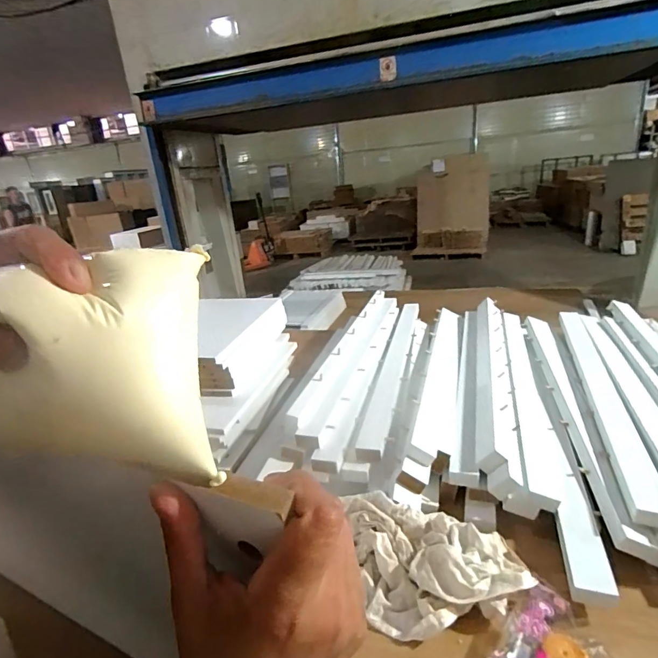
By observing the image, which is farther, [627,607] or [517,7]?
[517,7]

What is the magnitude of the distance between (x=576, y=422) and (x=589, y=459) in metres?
0.117

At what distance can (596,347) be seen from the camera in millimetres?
1010

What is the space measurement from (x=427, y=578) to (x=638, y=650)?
0.236 meters

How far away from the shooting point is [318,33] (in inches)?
88.95

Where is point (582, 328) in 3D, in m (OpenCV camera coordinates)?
(0.691, 0.000, 1.125)

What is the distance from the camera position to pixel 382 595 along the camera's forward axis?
544 millimetres

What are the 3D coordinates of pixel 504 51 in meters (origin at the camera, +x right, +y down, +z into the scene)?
(0.811, -1.276, 1.902)

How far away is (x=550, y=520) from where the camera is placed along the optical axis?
1.983ft

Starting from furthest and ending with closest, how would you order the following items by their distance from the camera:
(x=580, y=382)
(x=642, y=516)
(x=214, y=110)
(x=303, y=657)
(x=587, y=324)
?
(x=214, y=110)
(x=587, y=324)
(x=580, y=382)
(x=642, y=516)
(x=303, y=657)

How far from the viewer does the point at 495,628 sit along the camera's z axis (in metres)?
0.506

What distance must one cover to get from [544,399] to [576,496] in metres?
0.275

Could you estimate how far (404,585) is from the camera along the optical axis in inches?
21.94

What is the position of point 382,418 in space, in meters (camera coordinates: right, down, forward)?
(0.105, 0.174, 0.802)

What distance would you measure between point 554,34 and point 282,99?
131.6 centimetres

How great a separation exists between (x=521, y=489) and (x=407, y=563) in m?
0.207

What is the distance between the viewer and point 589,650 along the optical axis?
468 millimetres

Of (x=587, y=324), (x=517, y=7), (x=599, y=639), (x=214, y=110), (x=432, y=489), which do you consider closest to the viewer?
(x=599, y=639)

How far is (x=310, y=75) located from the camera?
83.84 inches

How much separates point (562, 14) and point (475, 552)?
2.224 meters

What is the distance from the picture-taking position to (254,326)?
0.937 m

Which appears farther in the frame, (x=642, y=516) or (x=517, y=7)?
(x=517, y=7)

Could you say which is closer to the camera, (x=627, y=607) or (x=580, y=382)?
(x=627, y=607)
